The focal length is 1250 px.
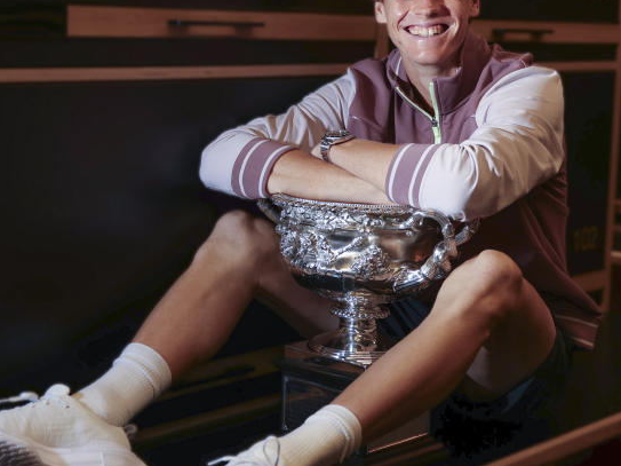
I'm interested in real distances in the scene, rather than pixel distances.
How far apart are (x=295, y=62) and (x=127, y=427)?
80cm

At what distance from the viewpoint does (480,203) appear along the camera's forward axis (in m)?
1.77

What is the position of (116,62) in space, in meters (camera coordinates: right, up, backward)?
(-0.30, 0.26, -1.94)

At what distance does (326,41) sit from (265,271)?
1.69 ft

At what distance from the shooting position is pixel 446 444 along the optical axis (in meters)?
1.96

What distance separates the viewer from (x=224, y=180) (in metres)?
2.00

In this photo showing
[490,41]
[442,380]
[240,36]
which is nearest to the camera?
[442,380]

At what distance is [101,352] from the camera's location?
201 centimetres

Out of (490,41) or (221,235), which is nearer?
(221,235)

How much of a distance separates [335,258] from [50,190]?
44 centimetres

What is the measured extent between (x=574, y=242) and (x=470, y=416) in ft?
3.22

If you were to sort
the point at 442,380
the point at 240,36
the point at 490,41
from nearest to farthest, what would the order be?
the point at 442,380 → the point at 240,36 → the point at 490,41

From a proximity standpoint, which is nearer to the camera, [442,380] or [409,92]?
[442,380]

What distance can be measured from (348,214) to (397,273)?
0.12 metres

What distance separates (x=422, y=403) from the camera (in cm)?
176

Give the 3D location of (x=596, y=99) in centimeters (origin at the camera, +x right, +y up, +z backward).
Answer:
(66, 31, -292)

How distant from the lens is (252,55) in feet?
7.14

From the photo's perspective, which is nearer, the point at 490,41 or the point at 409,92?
the point at 409,92

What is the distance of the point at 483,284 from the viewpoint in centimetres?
177

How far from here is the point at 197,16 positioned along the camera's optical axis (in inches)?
80.1

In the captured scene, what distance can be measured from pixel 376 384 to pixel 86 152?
58 centimetres

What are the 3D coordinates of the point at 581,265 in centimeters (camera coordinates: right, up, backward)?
(64, -8, -299)

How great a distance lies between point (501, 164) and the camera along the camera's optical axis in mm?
1791
